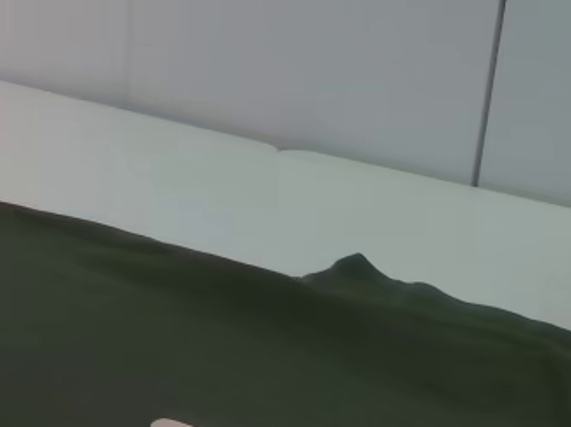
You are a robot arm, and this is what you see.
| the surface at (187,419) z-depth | 447 mm |
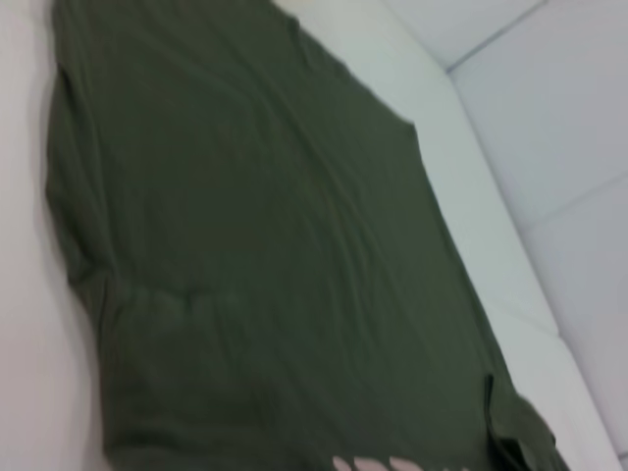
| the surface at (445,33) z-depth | 1124 mm |
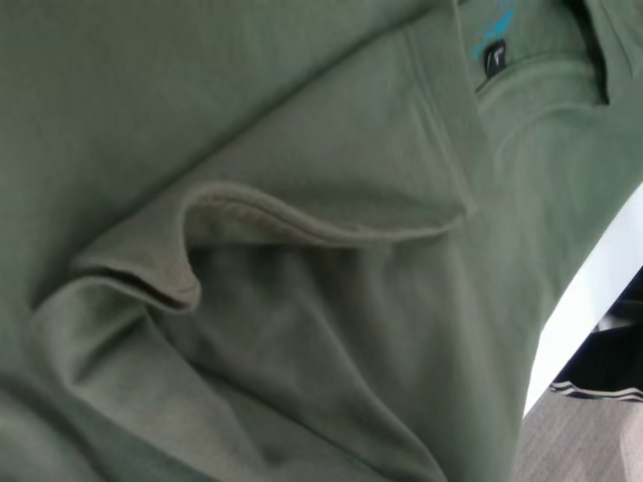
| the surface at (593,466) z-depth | 1147 mm |
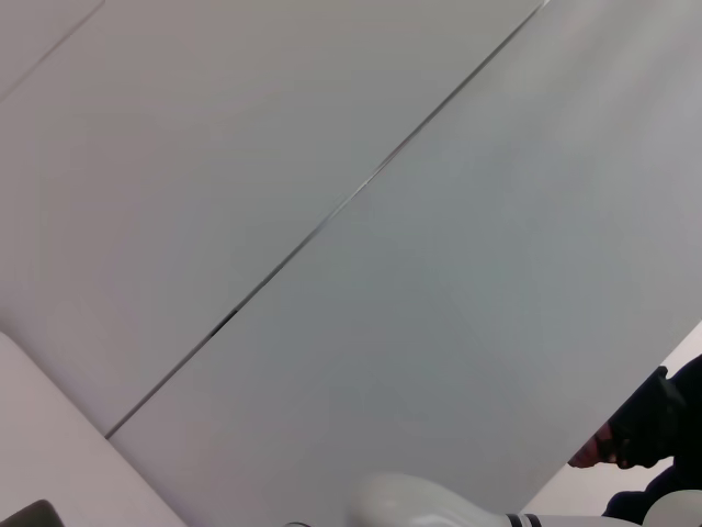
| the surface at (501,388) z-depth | 754 mm |
